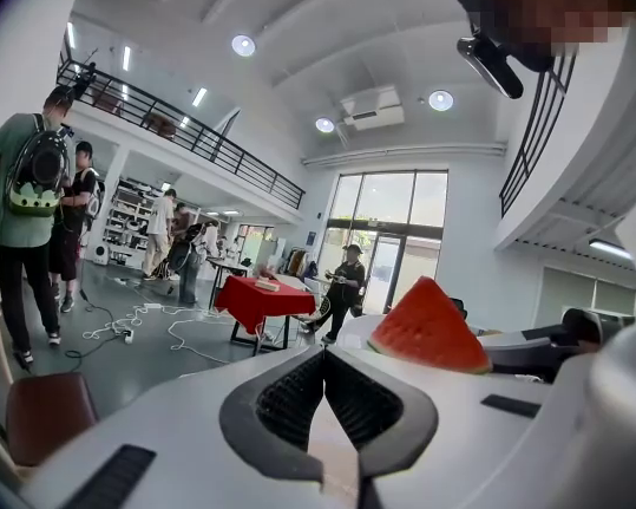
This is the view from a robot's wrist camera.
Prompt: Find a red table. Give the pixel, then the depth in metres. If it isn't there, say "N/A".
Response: (267, 299), 1.47 metres

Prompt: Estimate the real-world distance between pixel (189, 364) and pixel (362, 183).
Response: 5.85 metres.

